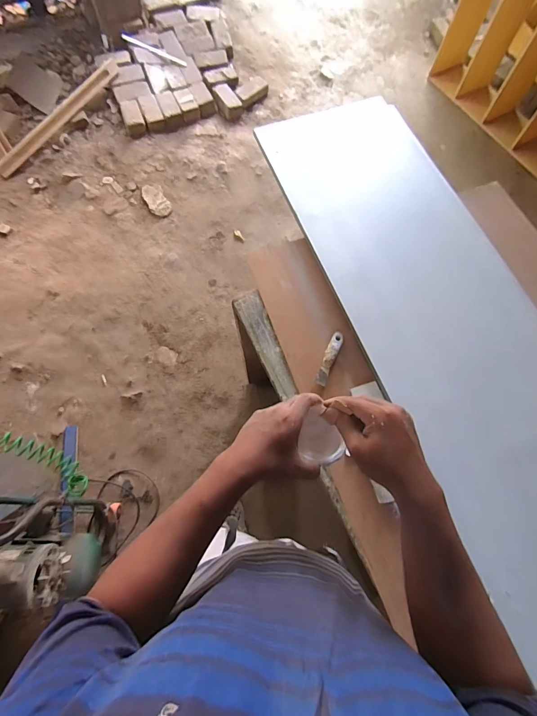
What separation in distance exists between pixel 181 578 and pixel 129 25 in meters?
2.860

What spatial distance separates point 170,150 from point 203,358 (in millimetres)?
1287

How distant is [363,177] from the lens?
1066 mm

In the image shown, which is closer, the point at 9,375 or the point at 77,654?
the point at 77,654

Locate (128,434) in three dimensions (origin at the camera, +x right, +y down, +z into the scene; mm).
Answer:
(-621, 341, 1535)

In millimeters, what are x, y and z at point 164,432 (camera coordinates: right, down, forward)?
(-462, 330, 1532)

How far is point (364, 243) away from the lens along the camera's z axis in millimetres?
983

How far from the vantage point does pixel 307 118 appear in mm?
1159

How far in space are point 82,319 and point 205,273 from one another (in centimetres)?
64.4

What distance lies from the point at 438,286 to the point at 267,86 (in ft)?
6.369

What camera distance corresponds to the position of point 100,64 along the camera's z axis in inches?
78.95

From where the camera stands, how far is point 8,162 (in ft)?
6.096

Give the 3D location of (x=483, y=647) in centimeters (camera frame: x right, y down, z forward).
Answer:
(23.3, 31.4, 37.5)

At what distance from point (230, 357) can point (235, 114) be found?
1508 millimetres

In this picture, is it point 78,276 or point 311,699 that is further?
point 78,276

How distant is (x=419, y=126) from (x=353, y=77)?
20.22 inches

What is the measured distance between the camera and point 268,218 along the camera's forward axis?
6.313 feet

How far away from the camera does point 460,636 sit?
0.379 meters

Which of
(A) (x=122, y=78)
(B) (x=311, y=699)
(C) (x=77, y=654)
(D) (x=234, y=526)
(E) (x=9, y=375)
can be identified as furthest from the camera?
(A) (x=122, y=78)

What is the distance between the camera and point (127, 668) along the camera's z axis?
0.921 ft

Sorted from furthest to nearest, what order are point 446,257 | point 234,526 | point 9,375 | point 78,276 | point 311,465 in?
point 78,276
point 9,375
point 446,257
point 234,526
point 311,465

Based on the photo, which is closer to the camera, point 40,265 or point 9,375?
point 9,375

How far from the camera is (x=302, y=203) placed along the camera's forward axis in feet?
3.370
